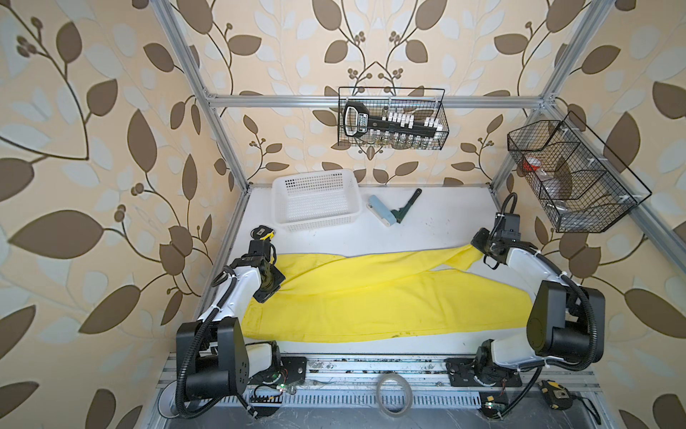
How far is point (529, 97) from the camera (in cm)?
93.0
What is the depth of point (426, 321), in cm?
85.0
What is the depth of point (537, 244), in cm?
98.7
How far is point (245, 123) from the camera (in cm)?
102.5
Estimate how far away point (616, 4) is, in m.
0.70
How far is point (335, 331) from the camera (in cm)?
83.0
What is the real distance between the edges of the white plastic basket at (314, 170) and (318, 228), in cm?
27.4
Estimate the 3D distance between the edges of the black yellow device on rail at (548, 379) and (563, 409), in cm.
6.7
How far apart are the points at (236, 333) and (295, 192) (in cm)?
79.2
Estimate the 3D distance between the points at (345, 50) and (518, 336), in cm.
89.9
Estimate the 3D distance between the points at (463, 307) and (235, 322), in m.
0.73
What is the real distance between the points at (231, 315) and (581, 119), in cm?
103.8
